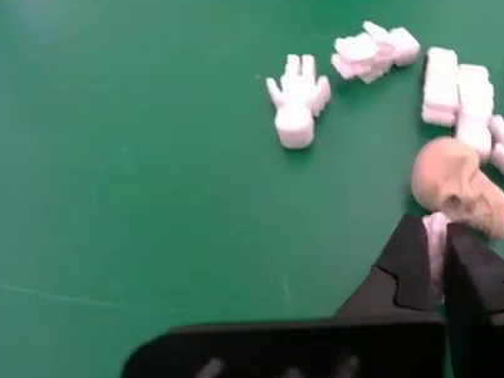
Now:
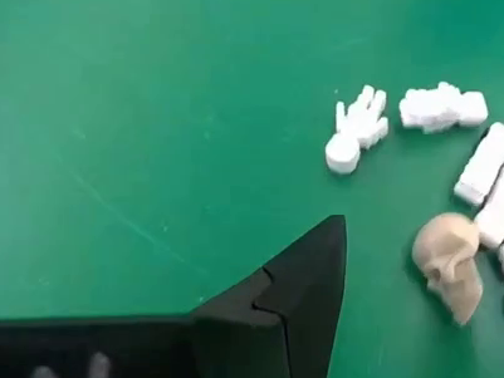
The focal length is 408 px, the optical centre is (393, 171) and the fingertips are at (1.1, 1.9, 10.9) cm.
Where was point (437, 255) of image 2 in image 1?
[444, 181]
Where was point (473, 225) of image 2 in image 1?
[460, 141]
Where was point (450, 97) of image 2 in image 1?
[379, 36]
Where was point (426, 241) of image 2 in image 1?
[426, 173]
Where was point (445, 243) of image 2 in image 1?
[447, 166]
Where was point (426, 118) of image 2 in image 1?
[365, 62]
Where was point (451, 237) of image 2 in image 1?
[451, 159]
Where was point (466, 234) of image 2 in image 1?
[463, 149]
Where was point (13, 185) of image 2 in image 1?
out of view
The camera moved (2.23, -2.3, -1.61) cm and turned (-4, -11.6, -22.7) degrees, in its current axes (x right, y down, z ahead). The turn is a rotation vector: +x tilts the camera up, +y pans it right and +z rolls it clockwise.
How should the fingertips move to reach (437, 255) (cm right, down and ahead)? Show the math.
Match in image 1: (444, 181)
Lens distortion: small
Without the rotation = (444, 181) rotated by (4, 11.6, 22.7) degrees = (526, 189)
Disparity in x = 526 − 437 = 89 px
Pixels from centre = 526 − 393 = 133 px
Depth = (focal length × move right − pixels from centre × move ahead) / disparity = (408 × 2.23 − 133 × (-1.61)) / 89 = (909.84 − (-214.13)) / 89 = 1123.97 / 89 = 12.6 cm
Right of the camera = (x − centre x) × depth / focal length = (437 − 393) × 12.6 / 408 = 1.4 cm
Down from the camera = (y − centre y) × depth / focal length = (255 − 171) × 12.6 / 408 = 2.6 cm
Offset = (right, down, depth) − fingertips = (1.4, 2.6, 12.6) − (1.1, 1.9, 10.9) = (0.3, 0.7, 1.7) cm
Between the fingers? maybe
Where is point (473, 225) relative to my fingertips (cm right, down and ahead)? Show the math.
Match in image 1: (460, 141)
Lens distortion: small
Without the rotation = (460, 141) rotated by (4, 11.6, 22.7) degrees = (560, 157)
Disparity in x = 560 − 473 = 87 px
Pixels from centre = 560 − 393 = 167 px
Depth = (focal length × move right − pixels from centre × move ahead) / disparity = (408 × 2.23 − 167 × (-1.61)) / 87 = (909.84 − (-268.87)) / 87 = 1178.71 / 87 = 13.5 cm
Right of the camera = (x − centre x) × depth / focal length = (473 − 393) × 13.5 / 408 = 2.6 cm
Down from the camera = (y − centre y) × depth / focal length = (225 − 171) × 13.5 / 408 = 1.8 cm
Offset = (right, down, depth) − fingertips = (2.6, 1.8, 13.5) − (1.1, 1.9, 10.9) = (1.5, -0.1, 2.6) cm
Between the fingers? no
